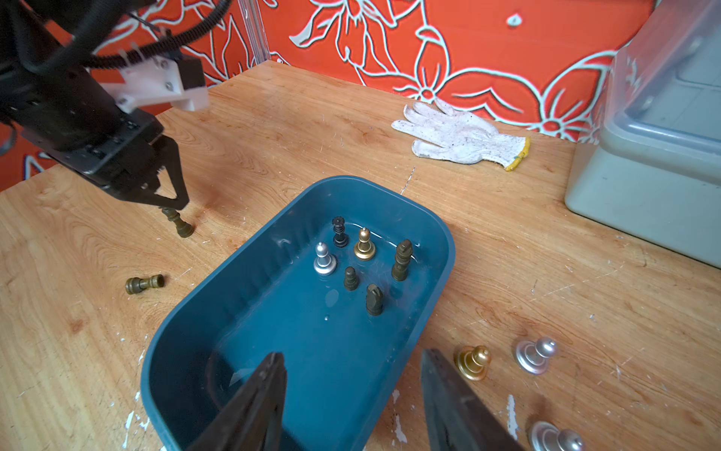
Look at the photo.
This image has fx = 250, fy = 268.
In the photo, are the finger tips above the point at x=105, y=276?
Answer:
no
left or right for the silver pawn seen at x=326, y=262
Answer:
left
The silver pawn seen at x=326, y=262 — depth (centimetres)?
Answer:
27.7
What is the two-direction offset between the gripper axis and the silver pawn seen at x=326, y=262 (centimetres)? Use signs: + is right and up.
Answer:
[-3.0, -7.4]
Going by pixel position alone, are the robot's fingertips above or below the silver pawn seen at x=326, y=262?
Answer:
below
